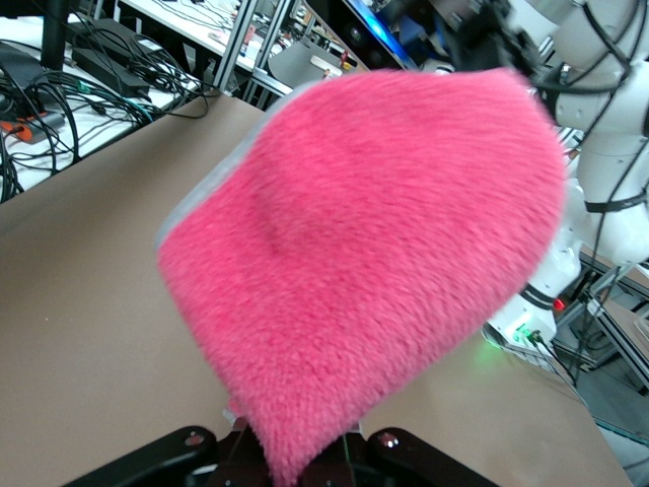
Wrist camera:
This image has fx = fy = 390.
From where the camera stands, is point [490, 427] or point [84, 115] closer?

point [490, 427]

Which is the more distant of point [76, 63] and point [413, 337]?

point [76, 63]

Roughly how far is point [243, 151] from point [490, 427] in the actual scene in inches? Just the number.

29.3

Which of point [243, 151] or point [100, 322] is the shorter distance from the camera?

point [243, 151]

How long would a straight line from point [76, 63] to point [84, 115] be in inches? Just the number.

11.6

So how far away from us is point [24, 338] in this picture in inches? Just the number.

17.0

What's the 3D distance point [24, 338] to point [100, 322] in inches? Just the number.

3.1

